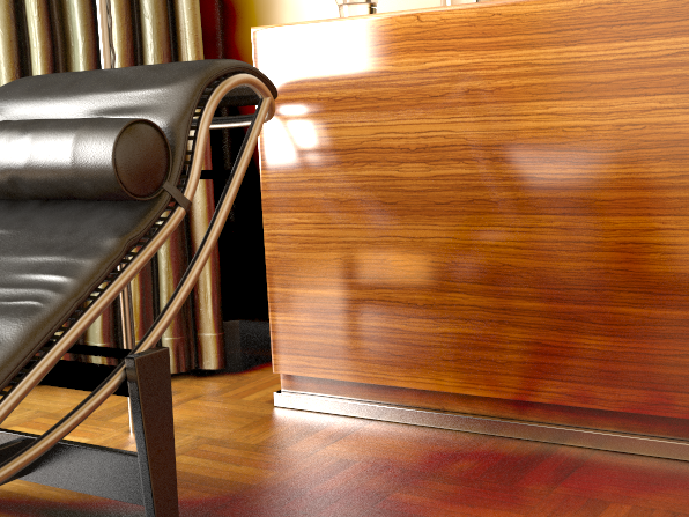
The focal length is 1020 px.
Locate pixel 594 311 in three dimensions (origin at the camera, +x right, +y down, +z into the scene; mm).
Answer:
(488, 103, 1977)

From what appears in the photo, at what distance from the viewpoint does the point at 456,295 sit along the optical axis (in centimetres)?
214

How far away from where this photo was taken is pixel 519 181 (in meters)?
2.02

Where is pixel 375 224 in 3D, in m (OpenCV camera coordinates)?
(0.07, -0.07, 2.23)

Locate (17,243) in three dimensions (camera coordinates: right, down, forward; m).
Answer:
(-0.53, -0.03, 1.69)

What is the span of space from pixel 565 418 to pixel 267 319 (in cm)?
116

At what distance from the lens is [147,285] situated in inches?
108

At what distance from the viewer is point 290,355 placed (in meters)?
2.41

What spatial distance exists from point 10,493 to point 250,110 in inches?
52.0

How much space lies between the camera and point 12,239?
1712mm

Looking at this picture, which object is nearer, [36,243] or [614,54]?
[36,243]

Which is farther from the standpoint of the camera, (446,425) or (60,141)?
(446,425)

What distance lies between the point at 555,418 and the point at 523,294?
265 millimetres

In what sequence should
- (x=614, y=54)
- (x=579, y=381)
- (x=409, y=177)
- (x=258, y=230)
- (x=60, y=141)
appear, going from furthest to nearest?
(x=258, y=230), (x=409, y=177), (x=579, y=381), (x=614, y=54), (x=60, y=141)

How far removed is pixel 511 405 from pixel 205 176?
2.66 ft

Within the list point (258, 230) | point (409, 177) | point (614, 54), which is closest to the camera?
point (614, 54)

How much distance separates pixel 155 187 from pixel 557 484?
0.89 metres

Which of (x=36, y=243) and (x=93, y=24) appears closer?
(x=36, y=243)

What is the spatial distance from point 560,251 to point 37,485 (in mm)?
1120

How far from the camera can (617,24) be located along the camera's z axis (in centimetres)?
187

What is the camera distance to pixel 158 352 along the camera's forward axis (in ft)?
5.26

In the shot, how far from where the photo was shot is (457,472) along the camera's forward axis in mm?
1959

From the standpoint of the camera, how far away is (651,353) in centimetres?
193
